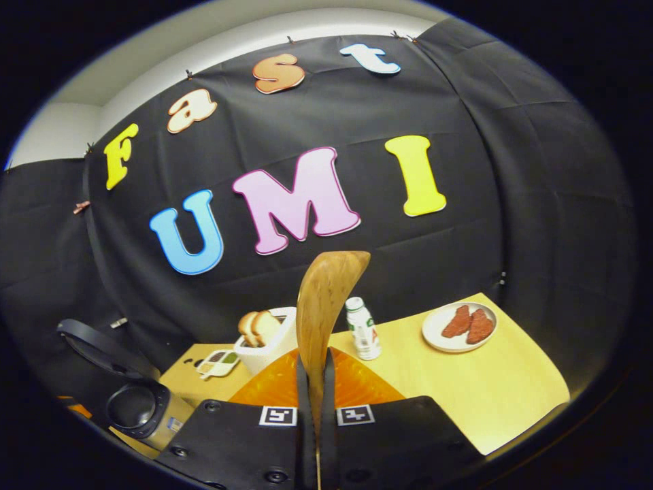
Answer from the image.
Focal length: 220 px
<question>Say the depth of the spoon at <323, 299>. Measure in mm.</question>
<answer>I'd say 98 mm.</answer>
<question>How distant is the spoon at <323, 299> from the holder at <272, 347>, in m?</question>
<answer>Best guess: 0.403 m.</answer>
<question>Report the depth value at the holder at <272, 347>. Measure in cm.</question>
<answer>It's roughly 41.3 cm from the lens.</answer>
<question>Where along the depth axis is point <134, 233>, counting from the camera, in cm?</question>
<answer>Close to 63.9 cm.</answer>
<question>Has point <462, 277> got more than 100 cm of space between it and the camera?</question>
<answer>no</answer>
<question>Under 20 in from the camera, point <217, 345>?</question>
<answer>no</answer>
